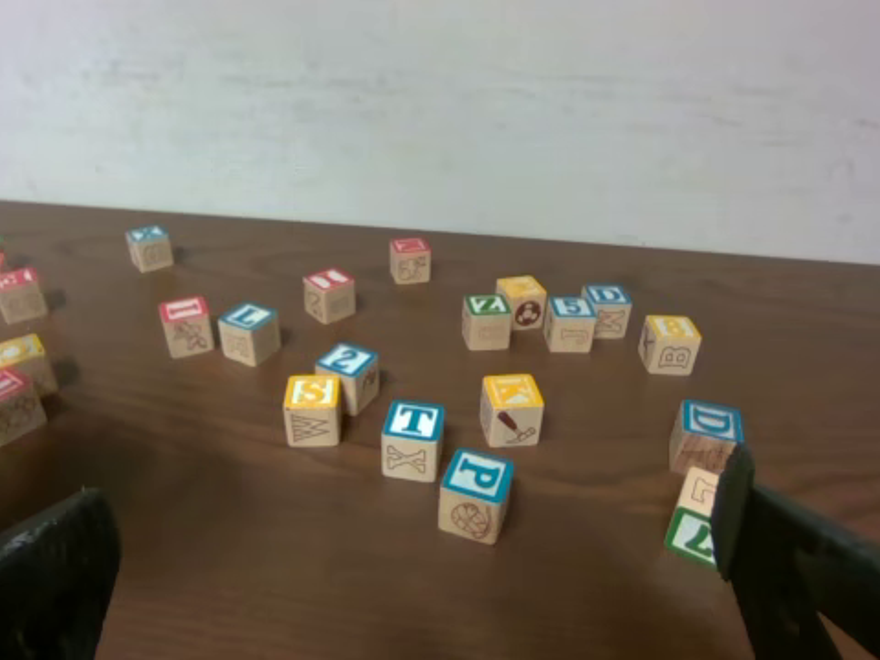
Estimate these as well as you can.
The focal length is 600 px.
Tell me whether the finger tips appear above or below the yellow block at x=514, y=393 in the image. Below.
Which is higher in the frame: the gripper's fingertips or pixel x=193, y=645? The gripper's fingertips.
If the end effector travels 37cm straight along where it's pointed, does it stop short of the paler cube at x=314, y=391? no
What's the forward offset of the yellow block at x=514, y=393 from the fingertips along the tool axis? Approximately 0.229m.
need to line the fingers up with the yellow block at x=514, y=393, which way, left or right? Right.
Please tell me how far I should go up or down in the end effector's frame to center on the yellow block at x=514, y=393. Down: 0.108m.
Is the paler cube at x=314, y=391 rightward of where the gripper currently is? no
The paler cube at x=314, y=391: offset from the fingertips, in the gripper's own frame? Left: 0.058m, down: 0.105m, forward: 0.226m.
